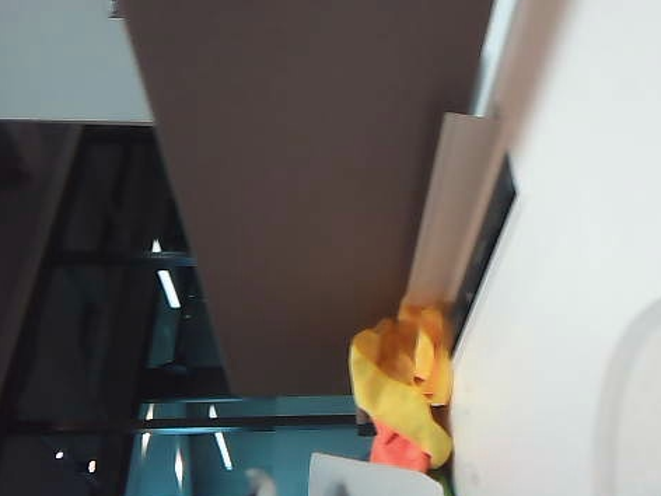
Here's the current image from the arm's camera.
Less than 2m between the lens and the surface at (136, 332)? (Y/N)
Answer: N.
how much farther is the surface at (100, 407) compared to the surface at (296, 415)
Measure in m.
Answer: 0.88
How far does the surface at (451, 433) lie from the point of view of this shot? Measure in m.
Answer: 0.84
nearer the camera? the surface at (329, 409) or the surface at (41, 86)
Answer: surface at (41, 86)
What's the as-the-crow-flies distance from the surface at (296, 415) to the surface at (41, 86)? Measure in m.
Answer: 1.97
